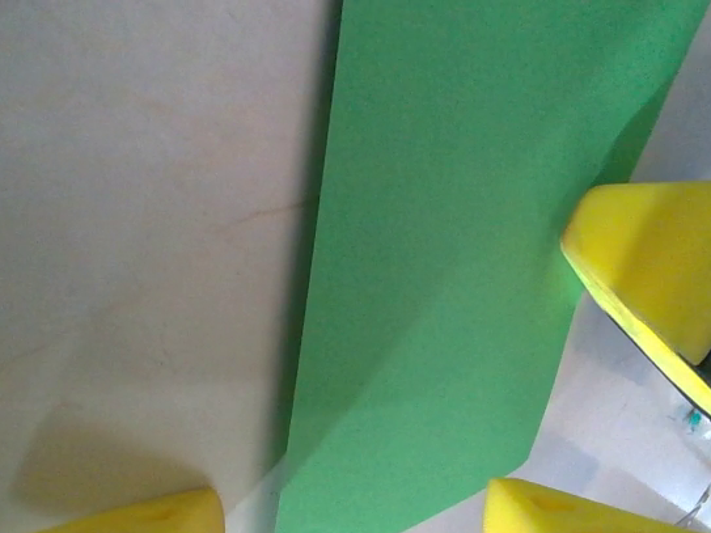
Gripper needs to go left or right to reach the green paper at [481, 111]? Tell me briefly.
Right, as far as I can tell.
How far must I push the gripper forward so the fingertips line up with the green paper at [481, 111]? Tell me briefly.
Approximately 26 millimeters.
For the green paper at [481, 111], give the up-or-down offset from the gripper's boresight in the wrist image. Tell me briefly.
Roughly 65 millimeters up.
